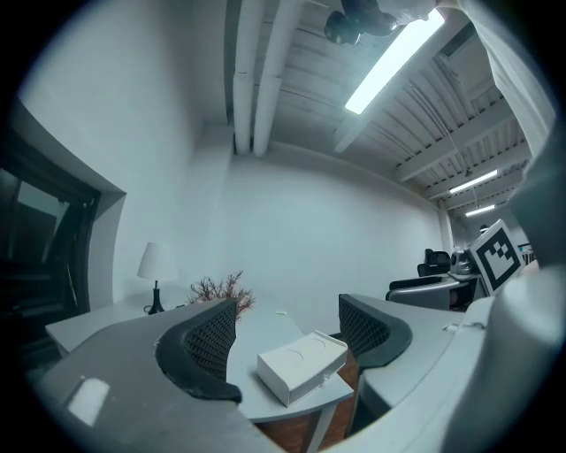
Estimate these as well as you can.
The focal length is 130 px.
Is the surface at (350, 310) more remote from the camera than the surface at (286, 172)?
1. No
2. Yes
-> 1. No
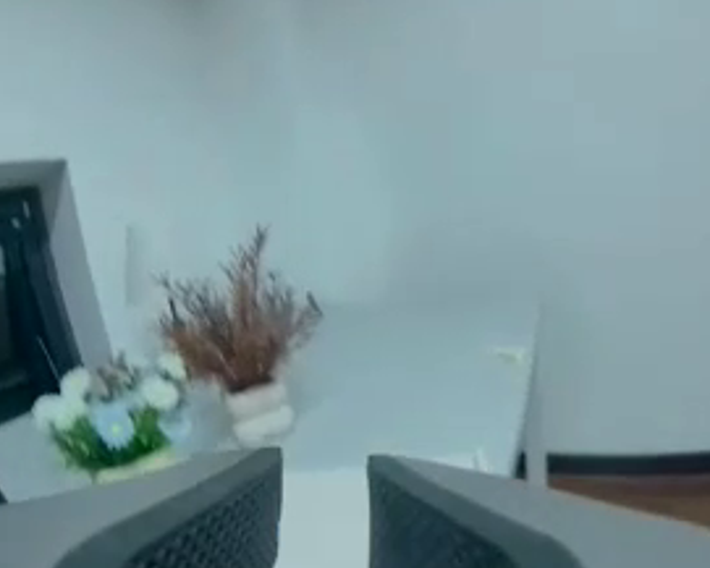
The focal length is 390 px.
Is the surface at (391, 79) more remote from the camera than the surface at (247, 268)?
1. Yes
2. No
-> 1. Yes
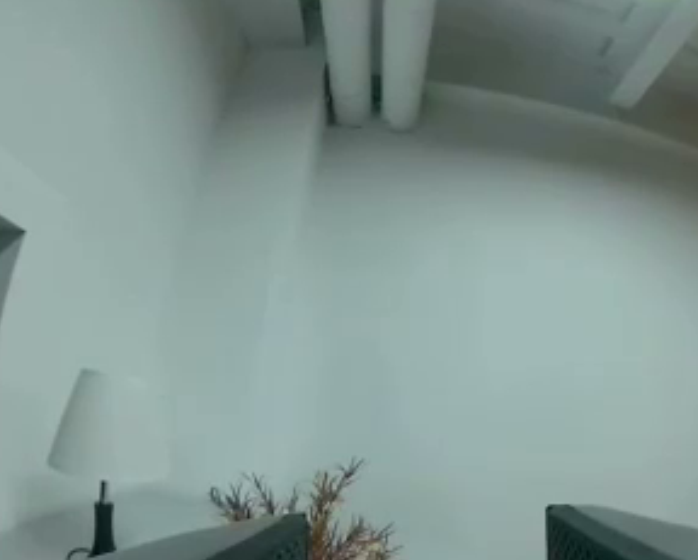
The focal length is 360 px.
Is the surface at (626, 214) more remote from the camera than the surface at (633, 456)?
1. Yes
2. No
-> 1. Yes
